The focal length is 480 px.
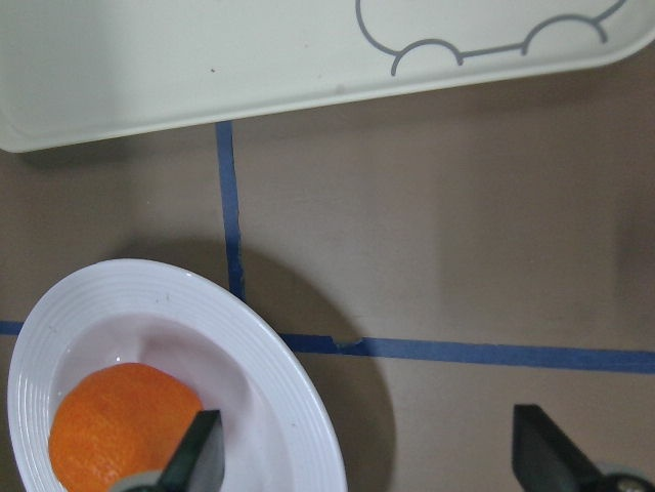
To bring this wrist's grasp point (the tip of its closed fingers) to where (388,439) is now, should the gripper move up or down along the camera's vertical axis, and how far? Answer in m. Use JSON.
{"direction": "down", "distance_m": 0.042}

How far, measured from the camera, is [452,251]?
220 mm

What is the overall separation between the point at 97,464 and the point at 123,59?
210mm

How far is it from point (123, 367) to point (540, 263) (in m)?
0.22

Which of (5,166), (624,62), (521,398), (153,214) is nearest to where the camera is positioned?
(624,62)

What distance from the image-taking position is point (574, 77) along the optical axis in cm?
19.4

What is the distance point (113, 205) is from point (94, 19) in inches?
4.11

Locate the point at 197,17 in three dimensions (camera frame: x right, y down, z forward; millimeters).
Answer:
(-68, -117, 245)

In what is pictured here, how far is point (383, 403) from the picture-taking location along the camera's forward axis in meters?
0.24

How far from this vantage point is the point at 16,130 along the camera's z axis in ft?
0.97

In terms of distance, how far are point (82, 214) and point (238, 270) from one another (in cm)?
11.3

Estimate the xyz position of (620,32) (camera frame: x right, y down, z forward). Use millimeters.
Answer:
(114, -83, 184)

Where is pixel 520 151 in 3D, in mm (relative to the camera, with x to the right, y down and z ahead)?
(82, -41, 204)

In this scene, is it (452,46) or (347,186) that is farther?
(347,186)

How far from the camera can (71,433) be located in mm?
229

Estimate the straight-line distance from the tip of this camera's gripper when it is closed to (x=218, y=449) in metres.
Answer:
0.05

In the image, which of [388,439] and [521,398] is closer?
[521,398]

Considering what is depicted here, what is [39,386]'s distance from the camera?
0.29 meters

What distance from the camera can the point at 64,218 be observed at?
0.30 meters

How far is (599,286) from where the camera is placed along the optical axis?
202mm

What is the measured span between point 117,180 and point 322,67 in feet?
0.46

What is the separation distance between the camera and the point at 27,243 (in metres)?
0.32

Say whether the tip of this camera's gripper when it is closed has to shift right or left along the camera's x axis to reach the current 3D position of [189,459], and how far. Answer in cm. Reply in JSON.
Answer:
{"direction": "left", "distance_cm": 4.6}

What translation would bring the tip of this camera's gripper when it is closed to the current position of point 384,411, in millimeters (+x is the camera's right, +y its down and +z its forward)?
(16, 27, 84)

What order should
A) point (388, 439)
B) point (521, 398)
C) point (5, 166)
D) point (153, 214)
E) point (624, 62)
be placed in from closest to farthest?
1. point (624, 62)
2. point (521, 398)
3. point (388, 439)
4. point (153, 214)
5. point (5, 166)

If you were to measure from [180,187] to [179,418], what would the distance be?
12.4 cm

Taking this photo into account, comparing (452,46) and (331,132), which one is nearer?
(452,46)
